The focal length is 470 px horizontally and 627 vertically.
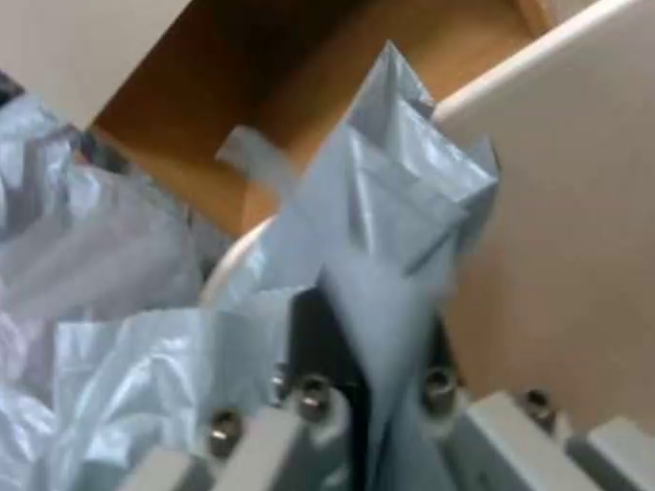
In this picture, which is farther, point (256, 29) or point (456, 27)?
point (256, 29)

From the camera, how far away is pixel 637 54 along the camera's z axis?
16.1 cm

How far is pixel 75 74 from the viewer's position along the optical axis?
1.337ft

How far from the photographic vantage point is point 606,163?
0.191m

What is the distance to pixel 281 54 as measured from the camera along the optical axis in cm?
69.2

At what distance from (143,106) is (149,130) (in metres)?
0.022

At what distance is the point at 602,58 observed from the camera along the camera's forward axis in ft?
0.539

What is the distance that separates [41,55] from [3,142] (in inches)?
20.46

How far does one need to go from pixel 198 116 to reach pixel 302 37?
18.3 cm

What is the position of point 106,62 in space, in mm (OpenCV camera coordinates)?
(-193, -120, 401)

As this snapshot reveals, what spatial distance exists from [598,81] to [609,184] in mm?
43

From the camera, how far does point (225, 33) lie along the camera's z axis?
0.681 metres

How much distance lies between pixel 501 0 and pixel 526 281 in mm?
289

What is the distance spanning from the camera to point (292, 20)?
70.3cm

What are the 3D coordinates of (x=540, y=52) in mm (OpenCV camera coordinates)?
(77, -53, 169)

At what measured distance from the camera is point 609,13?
0.508 feet

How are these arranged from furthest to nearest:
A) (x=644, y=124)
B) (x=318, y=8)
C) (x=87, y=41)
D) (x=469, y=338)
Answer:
(x=318, y=8), (x=87, y=41), (x=469, y=338), (x=644, y=124)

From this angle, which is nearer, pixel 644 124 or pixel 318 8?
pixel 644 124

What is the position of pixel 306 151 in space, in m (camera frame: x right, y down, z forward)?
(-0.026, -0.087, 0.571)

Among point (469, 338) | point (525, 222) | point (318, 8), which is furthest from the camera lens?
point (318, 8)

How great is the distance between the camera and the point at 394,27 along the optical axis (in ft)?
1.774

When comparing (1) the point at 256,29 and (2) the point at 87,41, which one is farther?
(1) the point at 256,29

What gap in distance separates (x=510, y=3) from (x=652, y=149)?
297 millimetres
